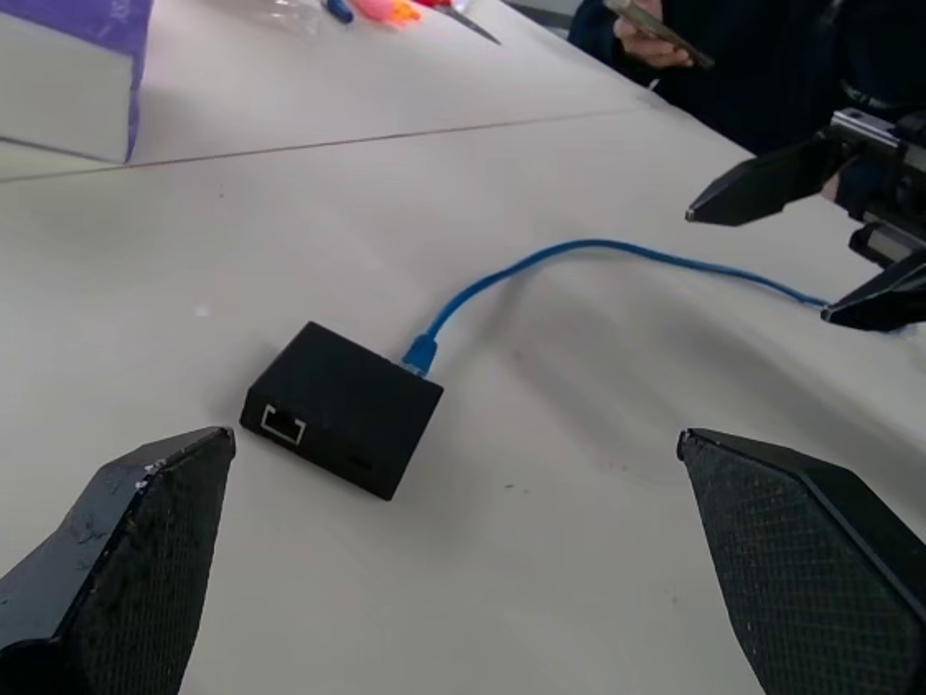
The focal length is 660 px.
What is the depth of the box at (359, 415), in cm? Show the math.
Physical size: about 5.4 cm
Endpoints: (265, 370), (418, 443)
Size in the image = sqrt((418 - 265)^2 + (443 - 370)^2) = 170 px
Distance = focal length * physical size / size in the image = 660 * 5.4 / 170 = 21.0 cm
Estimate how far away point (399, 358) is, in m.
0.262
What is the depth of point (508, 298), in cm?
32.2
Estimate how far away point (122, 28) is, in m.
0.254
